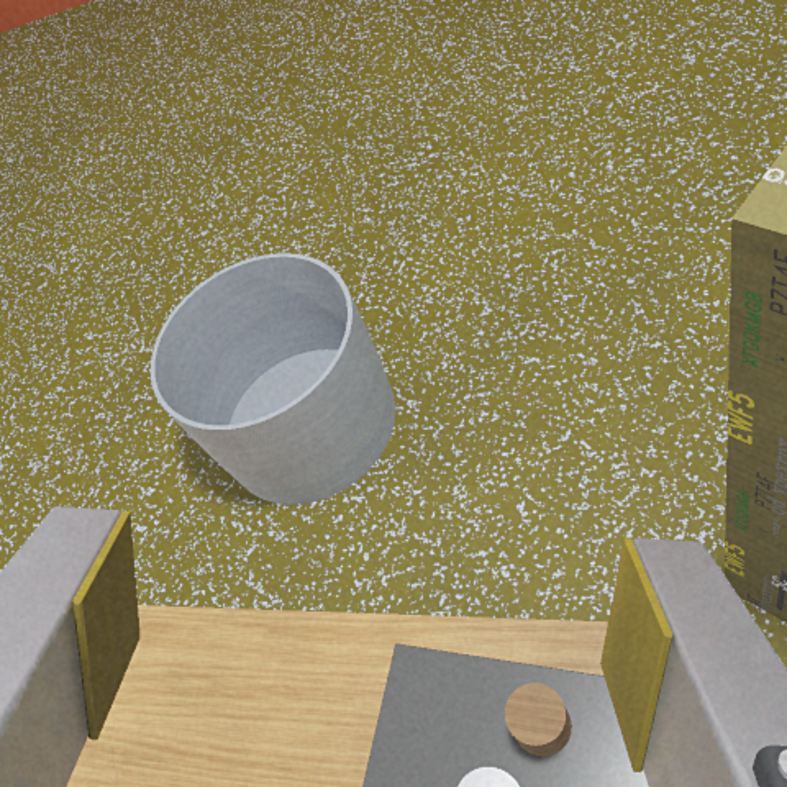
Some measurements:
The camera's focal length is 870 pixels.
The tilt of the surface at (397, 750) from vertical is 90°.
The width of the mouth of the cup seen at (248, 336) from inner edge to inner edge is 0.082m.
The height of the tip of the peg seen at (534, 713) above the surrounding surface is 0.013m.
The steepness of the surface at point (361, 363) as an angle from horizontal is 89°.
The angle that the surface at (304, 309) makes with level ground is 88°.
